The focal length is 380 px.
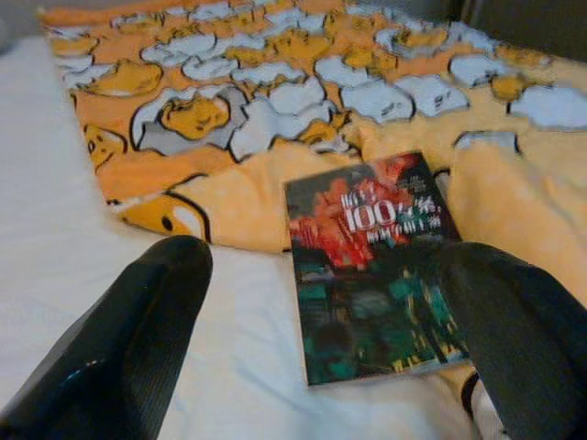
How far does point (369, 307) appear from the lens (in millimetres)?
282

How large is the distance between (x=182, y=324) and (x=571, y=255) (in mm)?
252

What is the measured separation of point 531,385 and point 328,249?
253mm

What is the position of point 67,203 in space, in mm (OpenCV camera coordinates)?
(-263, -22, 421)

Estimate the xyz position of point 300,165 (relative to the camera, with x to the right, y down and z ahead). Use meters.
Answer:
(0.001, -0.060, 0.394)

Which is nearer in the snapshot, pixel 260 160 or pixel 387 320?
pixel 387 320

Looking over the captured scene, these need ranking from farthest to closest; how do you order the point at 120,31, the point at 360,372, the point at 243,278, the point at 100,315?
the point at 120,31 → the point at 243,278 → the point at 360,372 → the point at 100,315

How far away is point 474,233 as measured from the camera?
0.286 metres

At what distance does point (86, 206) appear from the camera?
0.415 meters

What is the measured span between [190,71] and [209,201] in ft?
1.220

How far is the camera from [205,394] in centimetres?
26.3

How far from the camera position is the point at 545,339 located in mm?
64

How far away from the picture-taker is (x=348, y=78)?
0.606 meters

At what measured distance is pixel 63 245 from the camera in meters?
0.374

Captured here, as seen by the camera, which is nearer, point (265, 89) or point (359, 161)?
point (359, 161)

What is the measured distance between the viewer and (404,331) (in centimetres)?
26.5

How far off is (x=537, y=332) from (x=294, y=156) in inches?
14.05
